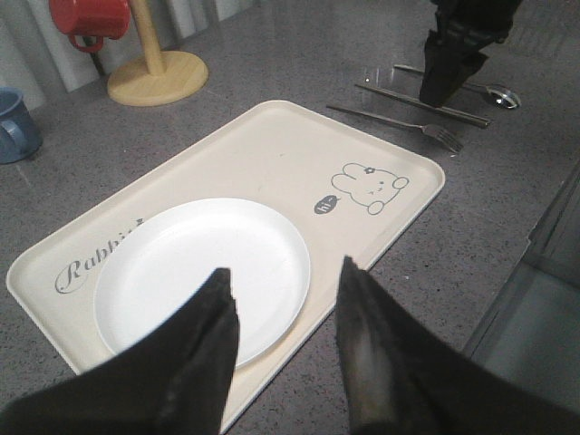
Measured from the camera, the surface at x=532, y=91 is 0.587 m away.
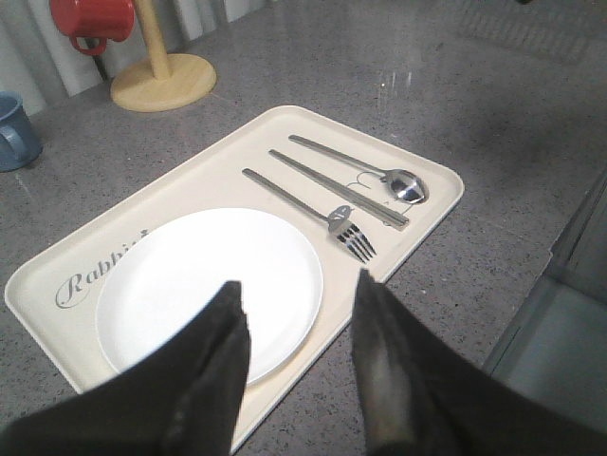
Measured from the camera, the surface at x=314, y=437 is 0.312 m away.
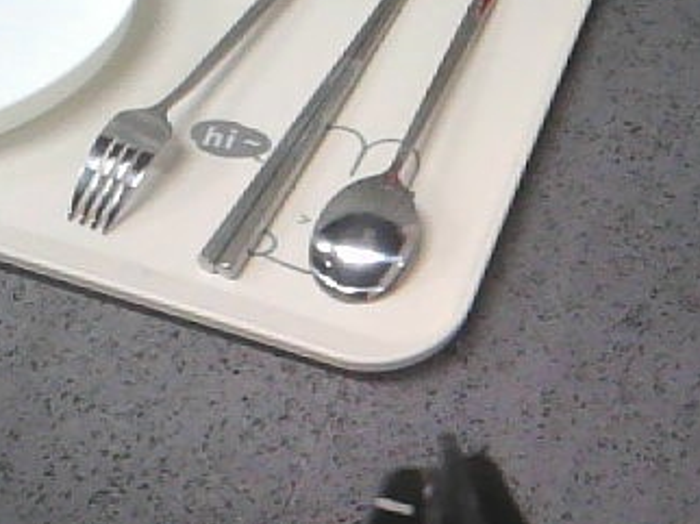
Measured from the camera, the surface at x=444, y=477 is 0.107 m away.
